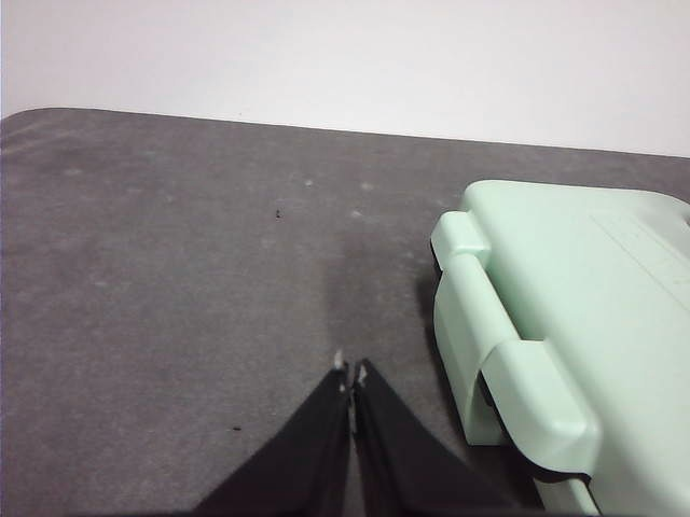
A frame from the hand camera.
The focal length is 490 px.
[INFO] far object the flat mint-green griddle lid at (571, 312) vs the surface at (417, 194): The surface at (417, 194).
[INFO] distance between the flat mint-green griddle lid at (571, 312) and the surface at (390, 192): 33.6 cm.
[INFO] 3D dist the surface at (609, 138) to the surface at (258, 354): 66.4 cm.
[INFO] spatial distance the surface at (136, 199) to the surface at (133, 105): 28.3 cm.
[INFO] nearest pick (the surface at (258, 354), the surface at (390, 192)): The surface at (258, 354).
